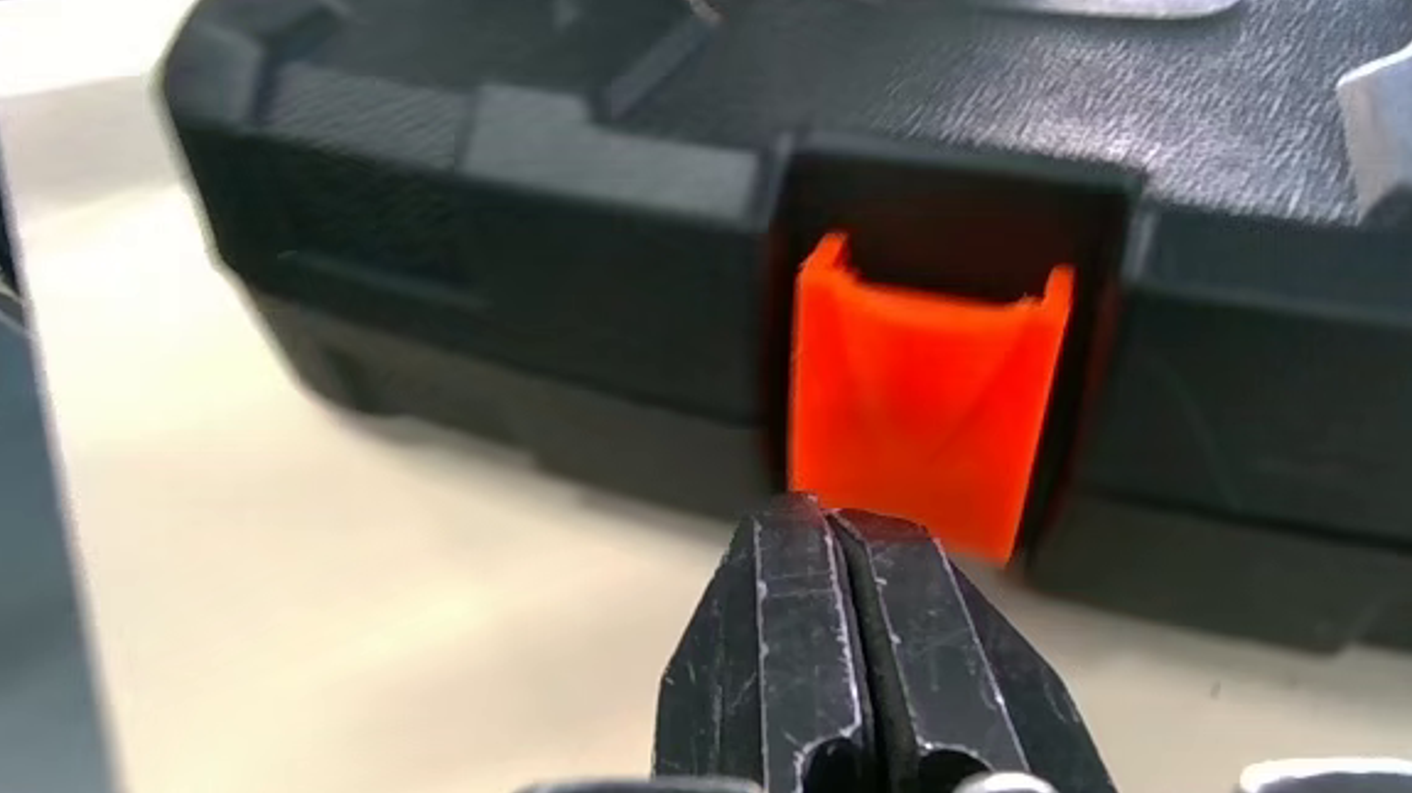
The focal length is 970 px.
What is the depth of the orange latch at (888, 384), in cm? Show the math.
Physical span ≈ 2.9 cm
Opposite edges: (789, 364), (1046, 418)
Span in pixels = √((1046 − 789)² + (418 − 364)²) = 263 px
Distance from the camera = focal length × physical span ÷ span in pixels = 970 × 2.9 ÷ 263 = 10.7 cm
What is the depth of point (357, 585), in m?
0.15
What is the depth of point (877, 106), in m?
0.11
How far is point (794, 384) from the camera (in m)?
0.12
